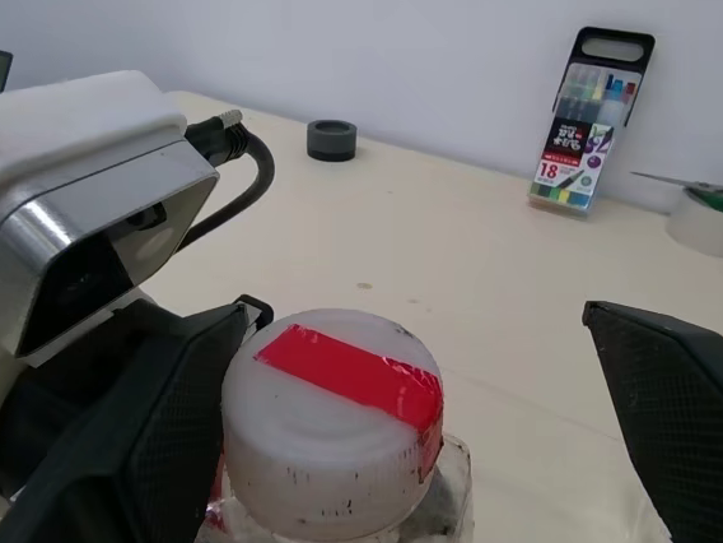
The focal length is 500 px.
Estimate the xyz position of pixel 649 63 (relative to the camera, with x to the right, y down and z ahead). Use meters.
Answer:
(0.319, -0.230, 0.545)

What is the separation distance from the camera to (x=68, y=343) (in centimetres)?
11.1

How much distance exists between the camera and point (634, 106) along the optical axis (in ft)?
1.861

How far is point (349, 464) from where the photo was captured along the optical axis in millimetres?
78

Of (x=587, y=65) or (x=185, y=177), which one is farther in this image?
(x=587, y=65)

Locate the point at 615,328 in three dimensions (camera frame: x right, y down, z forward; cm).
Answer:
(4.6, 1.0, 9.0)

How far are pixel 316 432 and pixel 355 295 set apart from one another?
1.061 ft

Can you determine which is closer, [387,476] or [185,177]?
[387,476]

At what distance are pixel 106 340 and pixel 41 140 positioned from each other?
0.051 metres

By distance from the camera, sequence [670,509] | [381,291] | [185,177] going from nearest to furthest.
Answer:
[670,509] < [185,177] < [381,291]

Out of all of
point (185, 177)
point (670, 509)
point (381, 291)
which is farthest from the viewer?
point (381, 291)

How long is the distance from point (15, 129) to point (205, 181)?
34mm

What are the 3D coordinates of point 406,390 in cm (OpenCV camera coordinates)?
(0.7, 1.9, 8.0)

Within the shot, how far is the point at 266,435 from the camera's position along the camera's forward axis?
7.6 centimetres

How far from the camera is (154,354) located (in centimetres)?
7.4

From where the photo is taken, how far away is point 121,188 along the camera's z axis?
9.0 centimetres

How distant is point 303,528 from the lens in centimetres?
8.2

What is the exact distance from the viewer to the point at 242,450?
77mm

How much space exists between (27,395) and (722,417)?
0.424ft

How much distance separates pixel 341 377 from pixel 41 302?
0.054 meters

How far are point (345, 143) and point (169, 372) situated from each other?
601 mm

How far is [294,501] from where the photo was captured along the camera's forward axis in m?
0.080

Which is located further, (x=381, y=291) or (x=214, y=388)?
(x=381, y=291)
